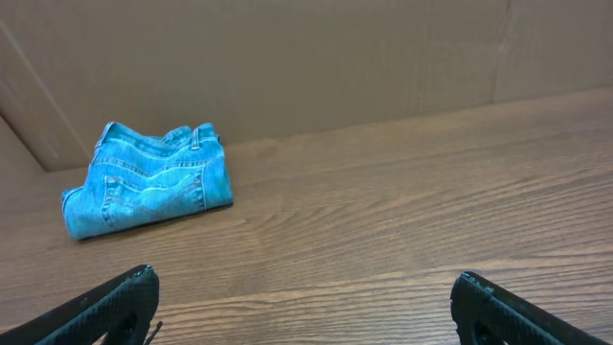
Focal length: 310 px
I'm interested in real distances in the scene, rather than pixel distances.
Between the spot at pixel (x=146, y=330) and the spot at pixel (x=510, y=119), the distance is 24 inches.
The scene depth at the spot at pixel (x=383, y=276) is 12 inches.
The distance between the lens and the spot at pixel (x=403, y=156) is 19 inches.
Weighing the spot at pixel (x=190, y=292) against the spot at pixel (x=173, y=156) for camera distance, the nearer is the spot at pixel (x=190, y=292).
From where the picture was taken, the spot at pixel (x=146, y=330) is about 3 inches away.
The straight-line distance between the spot at pixel (x=403, y=156) and the spot at pixel (x=366, y=19) is 9 inches.
The depth of the spot at pixel (x=366, y=19) is 20 inches.
